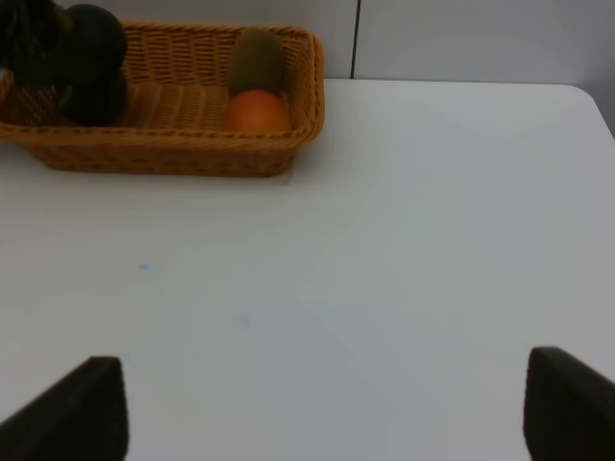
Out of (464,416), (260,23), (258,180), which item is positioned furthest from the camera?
(260,23)

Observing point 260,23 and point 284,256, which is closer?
point 284,256

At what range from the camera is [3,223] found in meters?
0.511

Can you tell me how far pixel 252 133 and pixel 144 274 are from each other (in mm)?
156

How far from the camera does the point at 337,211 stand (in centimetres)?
54.0

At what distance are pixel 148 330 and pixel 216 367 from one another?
2.43 inches

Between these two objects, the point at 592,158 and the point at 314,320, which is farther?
the point at 592,158

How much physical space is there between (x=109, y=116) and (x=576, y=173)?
0.472 meters

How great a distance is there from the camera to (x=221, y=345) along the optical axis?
43.5cm

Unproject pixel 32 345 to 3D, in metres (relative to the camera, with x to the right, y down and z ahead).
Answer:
(-0.201, 0.082, 0.428)

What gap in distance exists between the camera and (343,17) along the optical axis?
0.655 m

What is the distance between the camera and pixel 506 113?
2.171 ft

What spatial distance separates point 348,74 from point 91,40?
30.7 centimetres

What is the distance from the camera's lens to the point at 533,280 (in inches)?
19.38

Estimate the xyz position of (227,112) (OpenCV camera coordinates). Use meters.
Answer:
(-0.081, -0.118, 0.578)

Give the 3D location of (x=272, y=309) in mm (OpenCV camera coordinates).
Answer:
(-29, 61, 460)

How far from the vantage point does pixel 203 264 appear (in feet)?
1.604

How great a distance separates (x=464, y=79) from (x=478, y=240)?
0.884 feet

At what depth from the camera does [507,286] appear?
48.7 cm

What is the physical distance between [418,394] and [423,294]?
0.091m

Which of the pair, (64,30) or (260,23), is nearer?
(64,30)

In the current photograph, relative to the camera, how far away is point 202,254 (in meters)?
0.497

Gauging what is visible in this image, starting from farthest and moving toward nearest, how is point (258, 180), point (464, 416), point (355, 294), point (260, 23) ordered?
point (260, 23) → point (258, 180) → point (355, 294) → point (464, 416)
